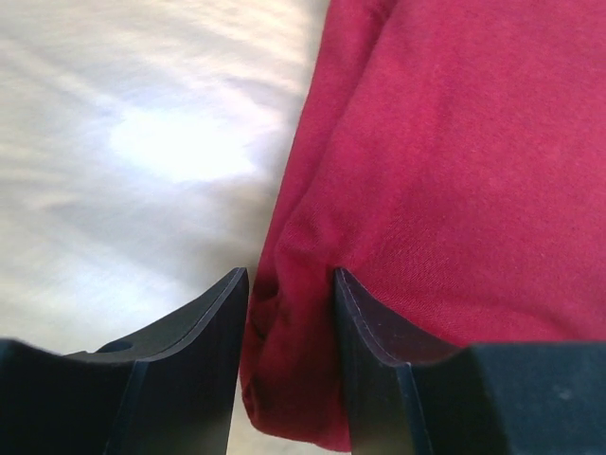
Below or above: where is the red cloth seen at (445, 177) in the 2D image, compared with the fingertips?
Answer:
Above.
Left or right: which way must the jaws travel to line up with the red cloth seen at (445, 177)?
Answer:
Right.
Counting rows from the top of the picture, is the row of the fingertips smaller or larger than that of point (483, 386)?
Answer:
Smaller.
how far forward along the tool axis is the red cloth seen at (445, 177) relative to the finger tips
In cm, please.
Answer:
Around 3.0 centimeters.
